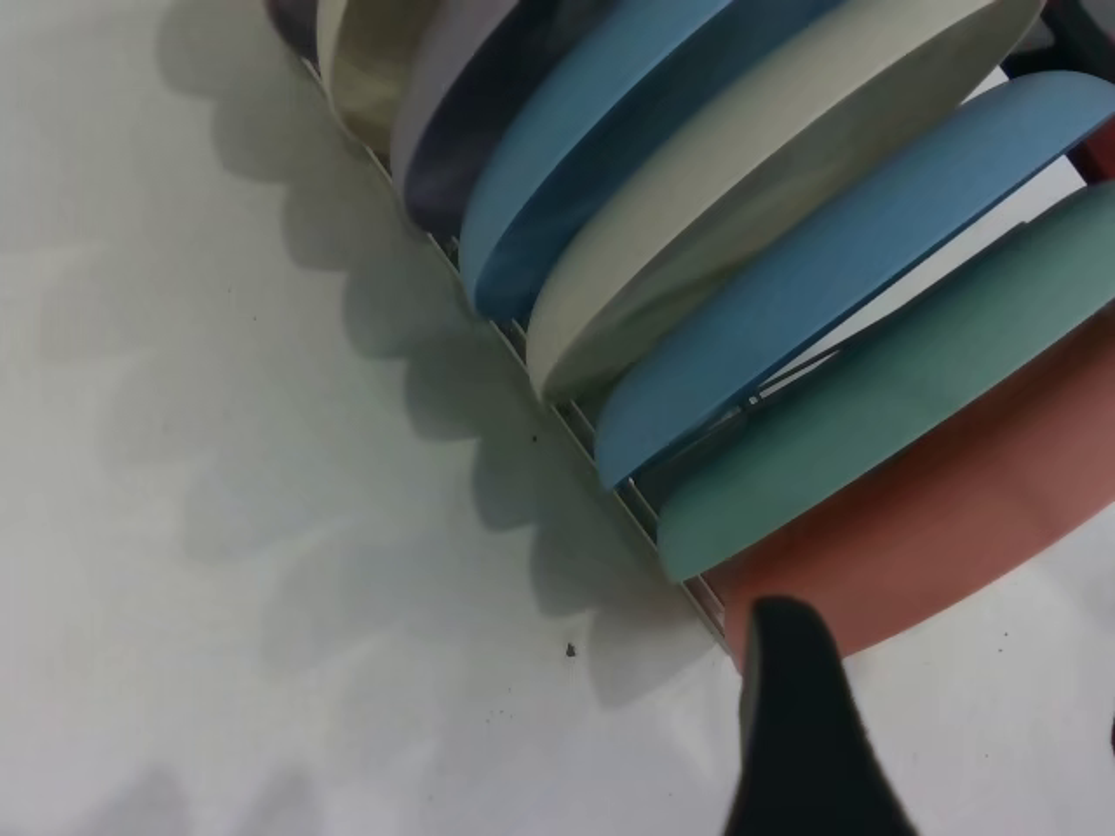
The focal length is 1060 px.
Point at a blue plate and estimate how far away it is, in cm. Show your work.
Pixel: (858, 244)
Opposite edges: (596, 449), (1078, 75)
Span in the image = sqrt((1078 - 596)^2 + (449 - 75)^2) = 610 px
Actual span: about 16.2 cm
Depth = focal length * actual span / span in the image = 1060 * 16.2 / 610 = 28.2 cm
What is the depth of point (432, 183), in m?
0.319
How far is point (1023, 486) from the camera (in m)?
0.278
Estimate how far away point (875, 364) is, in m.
0.280
